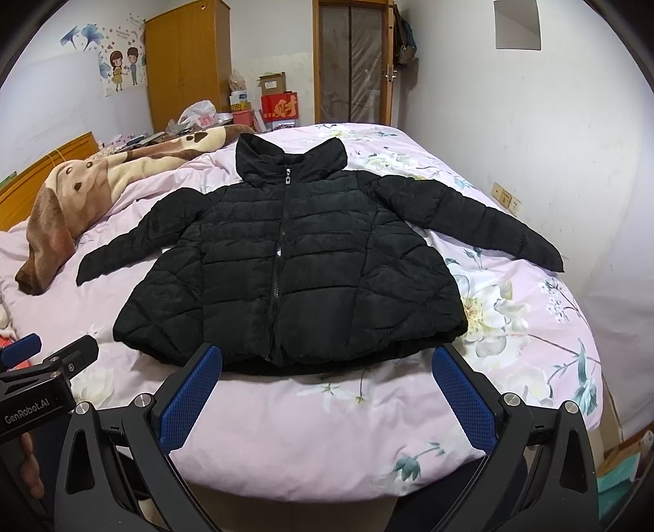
### Which one is more in the foreground, pixel (230, 464) or pixel (228, 255)?
The nearer one is pixel (230, 464).

### Estimate depth: pixel (368, 419). In m, please.
Close to 0.232 m.

### How far from pixel (228, 255) is pixel (230, 464)? In m, please.
Around 0.319 m, point to point.

### From this vantage point, how far off is pixel (398, 300)? In m, please.
It's roughly 0.286 m from the lens.

### distance from camera to pixel (399, 149)? In m, please.
0.789 m from the camera.

### What is the distance between the camera and pixel (330, 122)? In m, please.
Approximately 2.736 m.

### What's the distance to pixel (337, 93) from the camera position? In m, please.
Approximately 2.492 m.

